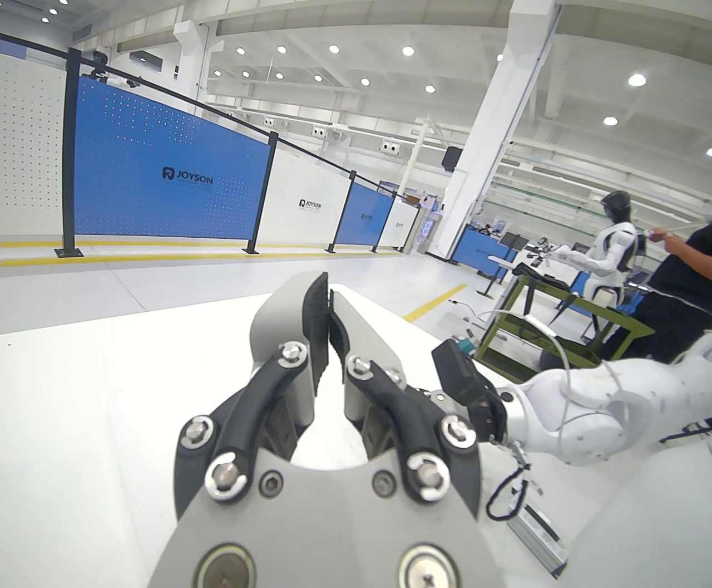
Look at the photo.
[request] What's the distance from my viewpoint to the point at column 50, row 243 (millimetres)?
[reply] 1516 mm.
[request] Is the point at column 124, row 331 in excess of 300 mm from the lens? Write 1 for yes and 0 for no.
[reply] 1
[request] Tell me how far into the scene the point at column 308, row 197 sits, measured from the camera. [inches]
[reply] 122.6 in.
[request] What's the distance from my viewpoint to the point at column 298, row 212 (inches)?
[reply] 122.5 in.
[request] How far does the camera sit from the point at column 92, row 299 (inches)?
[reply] 51.4 in.
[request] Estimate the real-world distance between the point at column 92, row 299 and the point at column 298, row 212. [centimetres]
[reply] 221.7 cm.
